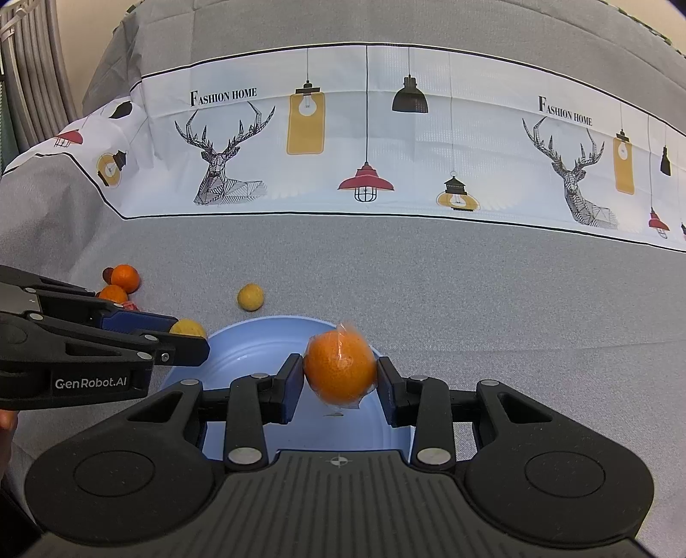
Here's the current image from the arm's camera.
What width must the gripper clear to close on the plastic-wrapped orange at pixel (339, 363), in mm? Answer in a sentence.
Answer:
In reality, the plastic-wrapped orange at pixel (339, 363) is 31 millimeters wide.
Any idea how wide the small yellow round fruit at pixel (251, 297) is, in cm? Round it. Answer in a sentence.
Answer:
The small yellow round fruit at pixel (251, 297) measures 3 centimeters across.
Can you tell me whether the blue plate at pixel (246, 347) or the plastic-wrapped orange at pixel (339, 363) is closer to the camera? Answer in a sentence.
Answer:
For the blue plate at pixel (246, 347) versus the plastic-wrapped orange at pixel (339, 363), closer to the camera is the plastic-wrapped orange.
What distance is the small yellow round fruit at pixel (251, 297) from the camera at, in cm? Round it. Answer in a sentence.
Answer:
In this image, the depth of the small yellow round fruit at pixel (251, 297) is roughly 31 centimeters.
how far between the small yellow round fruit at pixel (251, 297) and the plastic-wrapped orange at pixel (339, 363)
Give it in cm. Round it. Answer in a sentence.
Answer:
The real-world distance between the small yellow round fruit at pixel (251, 297) and the plastic-wrapped orange at pixel (339, 363) is approximately 20 centimeters.
